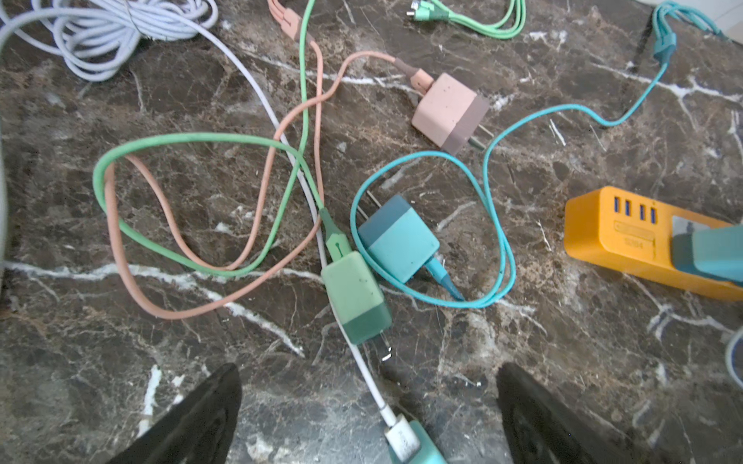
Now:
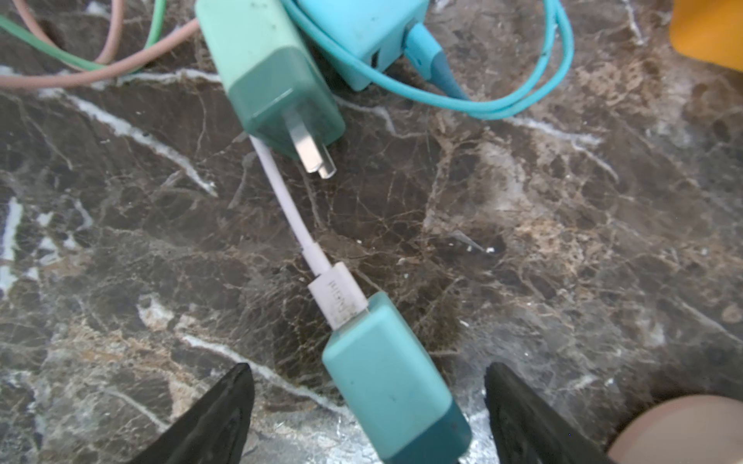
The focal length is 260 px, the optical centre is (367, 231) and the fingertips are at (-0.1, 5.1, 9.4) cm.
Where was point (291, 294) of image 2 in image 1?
[355, 425]
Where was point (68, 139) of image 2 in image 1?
[198, 319]
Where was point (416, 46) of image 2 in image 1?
[433, 269]
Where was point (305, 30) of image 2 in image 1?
[376, 271]
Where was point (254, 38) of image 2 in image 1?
[361, 298]
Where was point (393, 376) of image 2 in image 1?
out of view
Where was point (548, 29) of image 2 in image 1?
[502, 258]
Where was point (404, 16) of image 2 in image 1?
[427, 258]
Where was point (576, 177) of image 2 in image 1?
[524, 333]
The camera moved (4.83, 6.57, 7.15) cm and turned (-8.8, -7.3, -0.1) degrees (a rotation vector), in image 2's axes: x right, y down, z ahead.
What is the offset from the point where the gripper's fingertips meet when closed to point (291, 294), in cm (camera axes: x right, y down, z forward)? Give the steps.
In image 1: (355, 425)
Lens distortion: small
Without the rotation = (355, 425) rotated by (8.8, 7.3, 0.1) degrees = (388, 369)
Parallax in x = 388 - 291 = 97 px
Pixels from centre = 388 - 367 = 21 px
Depth = (focal length * move right - pixels from centre * move ahead) / parallax = (260 * 4.83 - 21 * 7.15) / 97 = (1255.8 - 150.15) / 97 = 1105.65 / 97 = 11.4 cm
Right of the camera: about -3.3 cm
Down from the camera: about 2.5 cm
From the fingertips = (right, down, depth) - fingertips = (-3.3, 2.5, 11.4) - (-0.1, 5.1, 9.4) = (-3.2, -2.6, 2.0) cm
Would the fingertips close on that exact spot? no
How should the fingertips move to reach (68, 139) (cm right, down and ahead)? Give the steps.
In image 1: (198, 319)
Lens distortion: small
Without the rotation = (198, 319) rotated by (8.8, 7.3, 0.1) degrees = (247, 272)
Parallax in x = 247 - 68 = 179 px
Pixels from centre = 247 - 367 = -120 px
Depth = (focal length * move right - pixels from centre * move ahead) / parallax = (260 * 4.83 - (-120) * 7.15) / 179 = (1255.8 - (-858)) / 179 = 2113.8 / 179 = 11.8 cm
Right of the camera: about -13.6 cm
Down from the camera: about -4.0 cm
From the fingertips = (right, down, depth) - fingertips = (-13.6, -4.0, 11.8) - (-0.1, 5.1, 9.4) = (-13.5, -9.1, 2.4) cm
Would the fingertips close on that exact spot? no
